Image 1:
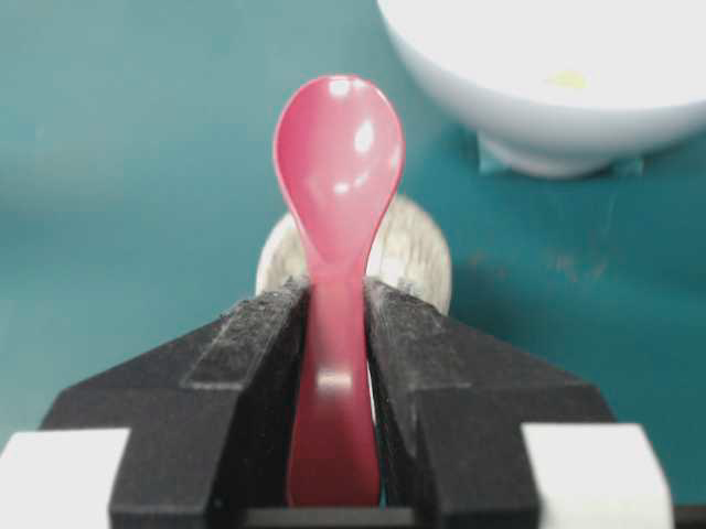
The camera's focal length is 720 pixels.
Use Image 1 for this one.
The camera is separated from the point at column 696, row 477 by 21.2cm.
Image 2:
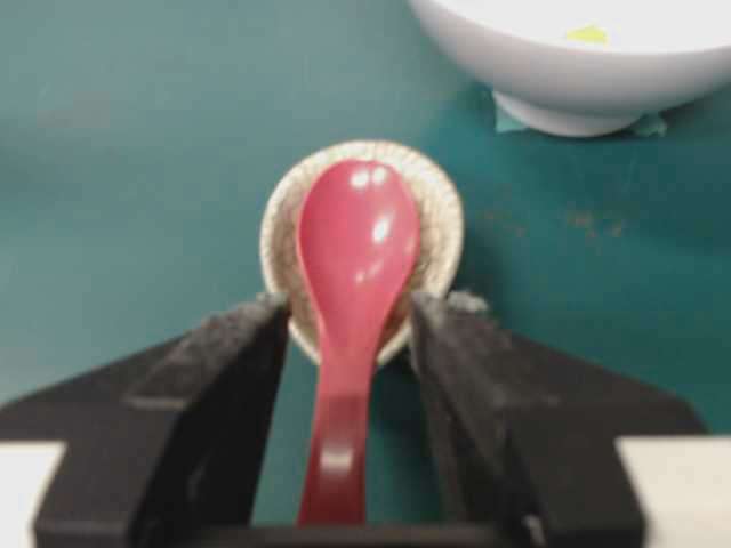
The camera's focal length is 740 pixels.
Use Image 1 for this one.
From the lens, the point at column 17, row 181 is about 30.1cm away.
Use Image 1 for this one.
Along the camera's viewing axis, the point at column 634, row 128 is 22.5cm out.
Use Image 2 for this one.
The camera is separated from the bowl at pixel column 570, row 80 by 22.8cm.
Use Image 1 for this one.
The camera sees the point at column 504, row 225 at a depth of 27.2cm.
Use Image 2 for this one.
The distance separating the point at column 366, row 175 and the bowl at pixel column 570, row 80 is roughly 6.9cm.
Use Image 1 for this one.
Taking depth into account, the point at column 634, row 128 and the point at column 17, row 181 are 24.1cm apart.
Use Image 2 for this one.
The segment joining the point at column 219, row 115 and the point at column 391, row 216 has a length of 11.8cm.
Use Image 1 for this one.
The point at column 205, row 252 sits 27.2cm from the camera.
